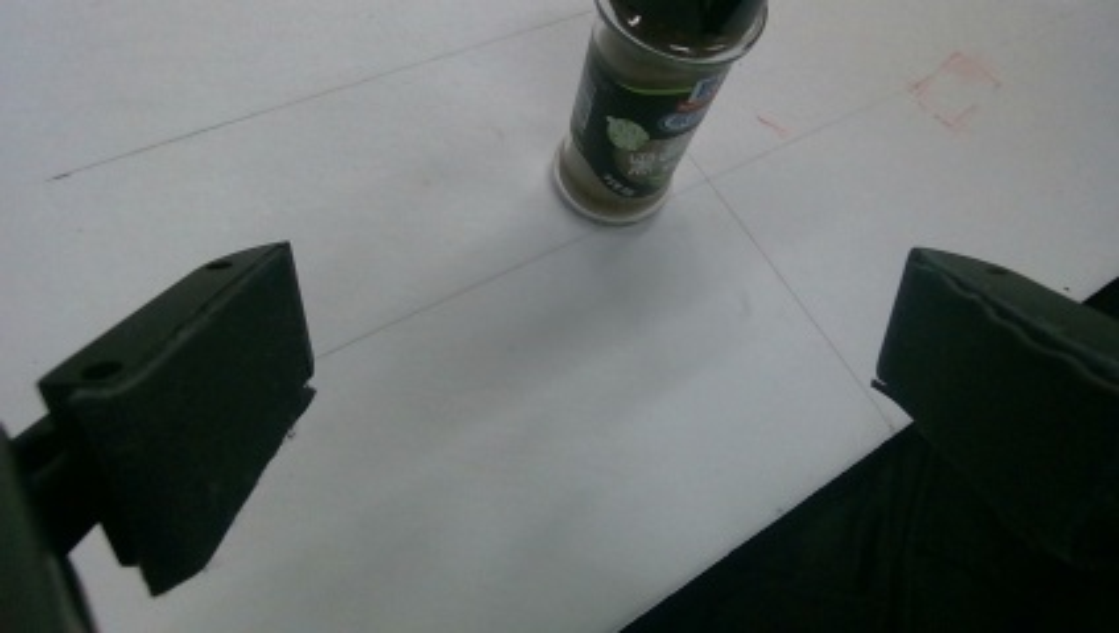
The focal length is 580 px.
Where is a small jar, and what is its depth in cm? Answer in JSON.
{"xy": [666, 48], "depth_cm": 13.0}
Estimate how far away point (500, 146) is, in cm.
20.6
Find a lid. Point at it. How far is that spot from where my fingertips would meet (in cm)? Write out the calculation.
Where the fingertips would meet: pixel (585, 292), depth ~ 10.8 cm
Lid: pixel (698, 30), depth ~ 12.9 cm
Ahead = object depth - fingertip depth = 12.9 - 10.8 = 2.1 cm
Right of the fingertips ~ 2.7 cm
Down from the fingertips ~ -6.0 cm
Total distance = sqrt(ahead**2 + right**2 + down**2) = sqrt(2.1**2 + 2.7**2 + (-6.0)**2) = 6.9 cm
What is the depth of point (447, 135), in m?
0.205
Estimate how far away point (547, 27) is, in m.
0.231
